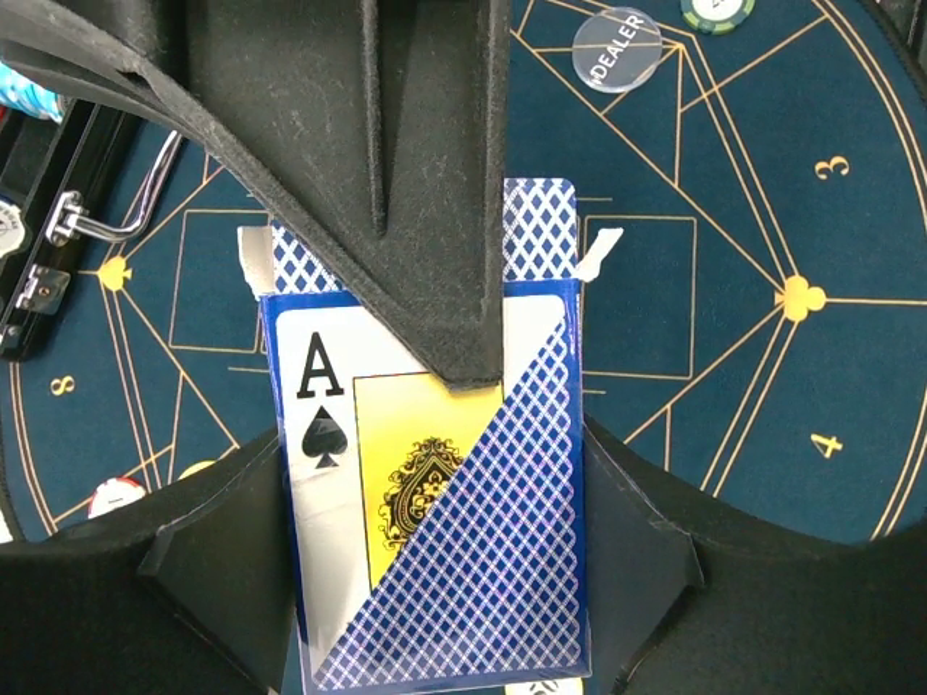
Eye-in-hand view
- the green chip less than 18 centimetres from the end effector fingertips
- No
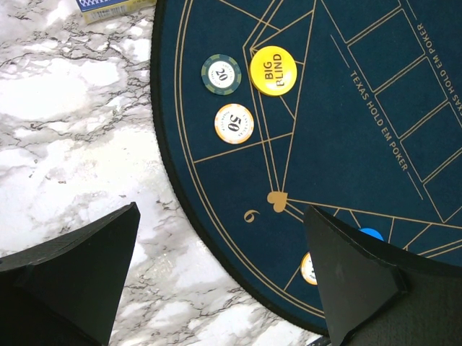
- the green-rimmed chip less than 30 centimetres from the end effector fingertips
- Yes
